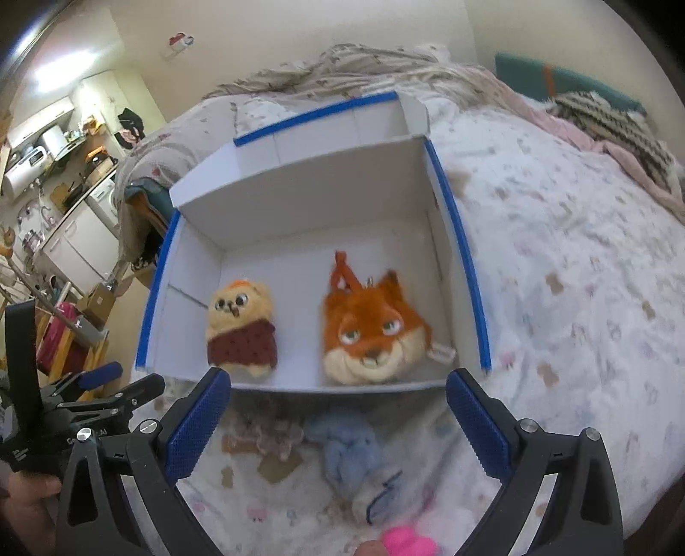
(1) Pixel (237,490) is how far from the camera? (in inches) Tell me briefly.
Solution: The camera is 8.5in from pixel (237,490).
(2) closest to cam between pixel (451,484) and pixel (191,478)? Tell me briefly.
Solution: Closer: pixel (451,484)
(3) Pixel (406,317) — depth? (in inches) Tell me briefly.
Solution: 9.8in from the camera.
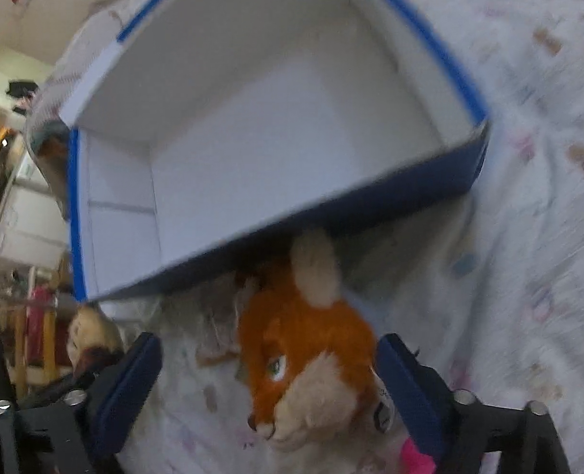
(4) Pixel (349,130) is how far from the camera? (in inches) Tell me briefly.
Solution: The camera is 8.9in from pixel (349,130).
(5) closest to cam between pixel (78,51) and pixel (95,250)? Tell me briefly.
Solution: Closer: pixel (95,250)
(6) Pixel (22,322) — depth? (in inches) Tell me briefly.
Solution: 50.0in from the camera.
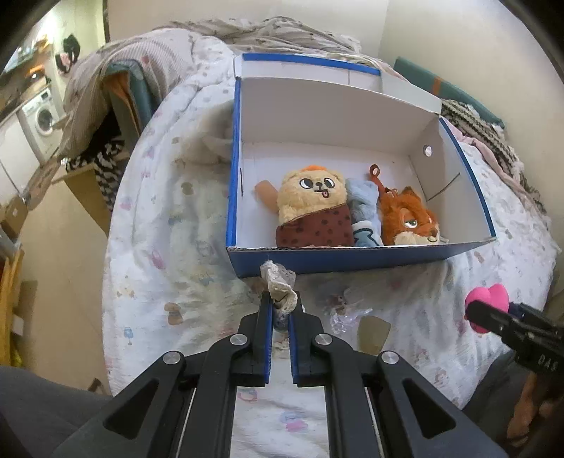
(7) Pixel (146,322) is how far from the camera? (in inches) Tell me briefly.
Solution: The camera is 7.3in from pixel (146,322).
(8) closest to cam between pixel (153,270) and pixel (389,237)? Tell me briefly.
Solution: Closer: pixel (153,270)
(9) Pixel (285,375) — depth? (in inches) Tell me briefly.
Solution: 7.4in from the camera.
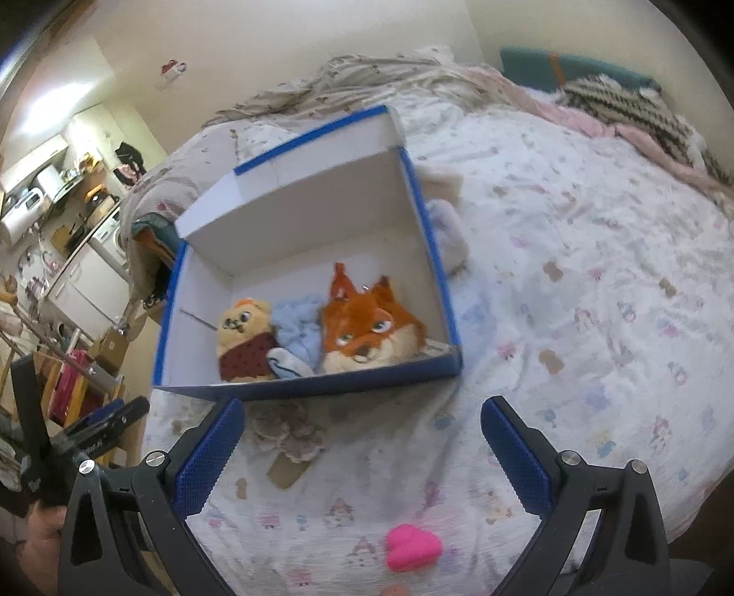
(10) Pixel (541,138) is how far from the camera? (in inches) Tell me briefly.
Solution: The camera is 20.7in from pixel (541,138).
(11) closest to cam between pixel (308,368) and pixel (502,491)? Tell me briefly.
Solution: Closer: pixel (502,491)
(12) Pixel (567,493) — depth? (in inches) Tell me briefly.
Solution: 1.8in from the camera.
